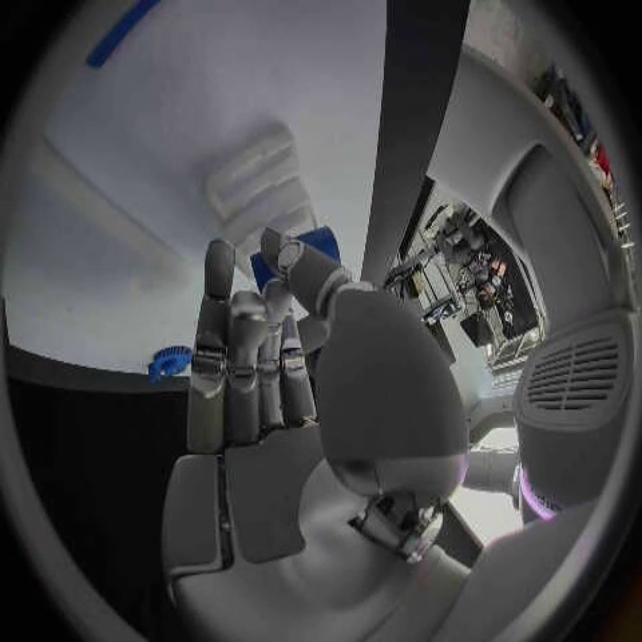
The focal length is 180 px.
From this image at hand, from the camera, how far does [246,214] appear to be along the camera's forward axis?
0.11 meters

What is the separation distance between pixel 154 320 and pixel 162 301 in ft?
0.10

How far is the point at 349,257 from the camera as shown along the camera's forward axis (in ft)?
0.76

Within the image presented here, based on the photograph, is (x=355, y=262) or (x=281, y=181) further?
(x=355, y=262)

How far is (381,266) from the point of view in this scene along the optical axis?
1.037 feet

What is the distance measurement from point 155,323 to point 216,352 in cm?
13.6

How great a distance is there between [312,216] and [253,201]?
54mm

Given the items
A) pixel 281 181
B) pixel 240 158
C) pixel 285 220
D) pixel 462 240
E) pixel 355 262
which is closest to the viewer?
pixel 240 158

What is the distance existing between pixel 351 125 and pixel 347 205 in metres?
0.06

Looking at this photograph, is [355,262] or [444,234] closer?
[355,262]

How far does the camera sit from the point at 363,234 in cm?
20.2

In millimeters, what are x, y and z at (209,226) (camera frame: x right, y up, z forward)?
(-74, 52, 106)

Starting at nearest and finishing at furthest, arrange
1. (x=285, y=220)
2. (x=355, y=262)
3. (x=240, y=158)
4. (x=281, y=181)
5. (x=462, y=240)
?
(x=240, y=158) → (x=281, y=181) → (x=285, y=220) → (x=355, y=262) → (x=462, y=240)

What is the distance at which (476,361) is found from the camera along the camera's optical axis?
2.79 meters

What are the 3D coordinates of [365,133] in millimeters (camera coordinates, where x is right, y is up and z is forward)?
(35, 105, 97)

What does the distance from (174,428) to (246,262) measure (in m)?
0.45

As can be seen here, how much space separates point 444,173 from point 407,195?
0.320 feet

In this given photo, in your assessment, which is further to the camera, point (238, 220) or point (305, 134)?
point (238, 220)

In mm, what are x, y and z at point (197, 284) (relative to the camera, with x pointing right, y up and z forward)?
(-107, 26, 141)

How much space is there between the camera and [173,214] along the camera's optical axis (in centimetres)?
8.4

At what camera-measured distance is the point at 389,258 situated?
302 mm

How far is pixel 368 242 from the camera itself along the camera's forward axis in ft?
0.74

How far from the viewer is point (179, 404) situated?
39.1 centimetres
